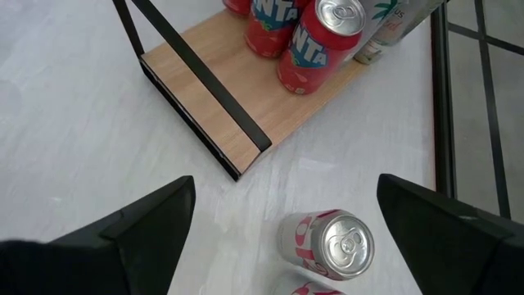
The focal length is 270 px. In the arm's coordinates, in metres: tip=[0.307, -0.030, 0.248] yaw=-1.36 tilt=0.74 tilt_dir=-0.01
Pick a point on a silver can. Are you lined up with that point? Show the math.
Silver can: at (328, 245)
Going straight down, the gripper lands at: (228, 229)
Offset right in the picture ≈ 0.083 m
Offset up in the picture ≈ -0.019 m
Picture right, in the arm's axes = (cos(yaw), sin(yaw)) = (cos(-1.36), sin(-1.36)) = (0.209, -0.978)
Picture up, in the arm's axes = (-sin(yaw), cos(yaw)) = (0.978, 0.209)
Move = offset right × picture right + offset up × picture up = 0.083 × (0.209, -0.978) + (-0.019) × (0.978, 0.209) = (-0.001, -0.085) m
New position = tip + move = (0.307, -0.030) + (-0.001, -0.085) = (0.306, -0.115) m
Length of the move = √((-0.001)² + (-0.085)²) = 0.085 m
Lined up (within 0.02 m)? 0.085 ≥ 0.02, so no
